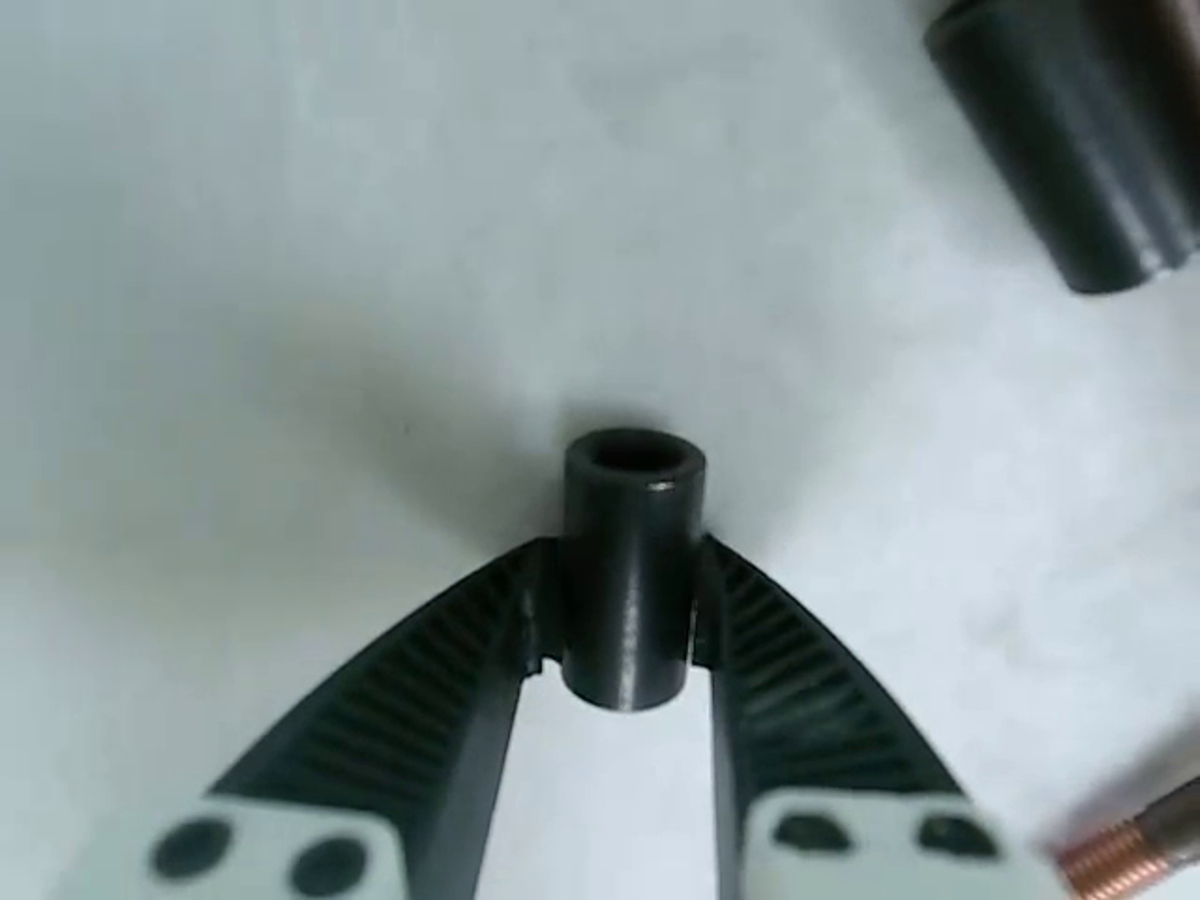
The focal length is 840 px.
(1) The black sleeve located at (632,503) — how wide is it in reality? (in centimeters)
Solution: About 2 centimeters.
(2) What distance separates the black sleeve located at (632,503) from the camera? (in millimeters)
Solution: About 118 millimeters.
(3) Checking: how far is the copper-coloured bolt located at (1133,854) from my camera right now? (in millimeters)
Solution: About 157 millimeters.
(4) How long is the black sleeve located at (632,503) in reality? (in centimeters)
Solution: About 4 centimeters.
